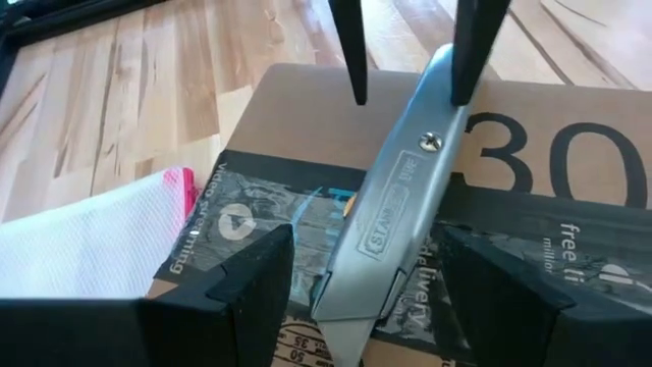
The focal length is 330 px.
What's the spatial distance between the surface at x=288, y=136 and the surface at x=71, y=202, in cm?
26.0 centimetres
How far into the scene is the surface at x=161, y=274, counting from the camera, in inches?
5.7 inches
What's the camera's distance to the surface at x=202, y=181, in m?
0.293 metres
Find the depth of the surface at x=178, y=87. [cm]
36.6 centimetres
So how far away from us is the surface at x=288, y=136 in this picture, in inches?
6.8 inches
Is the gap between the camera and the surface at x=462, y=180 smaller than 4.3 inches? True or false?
false
